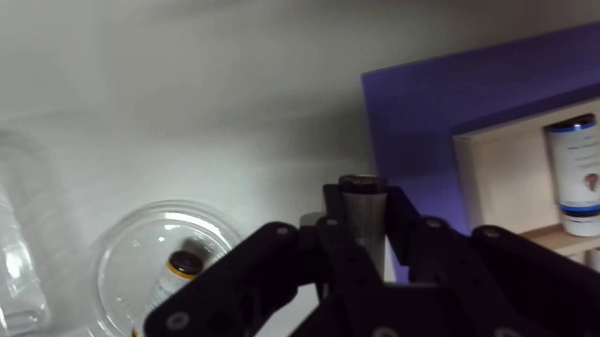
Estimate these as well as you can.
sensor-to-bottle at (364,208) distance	156 millimeters
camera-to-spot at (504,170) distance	239 millimeters
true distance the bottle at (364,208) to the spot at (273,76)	116 millimeters
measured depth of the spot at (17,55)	222 millimeters
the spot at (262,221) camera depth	243 millimeters
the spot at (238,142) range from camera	233 millimeters
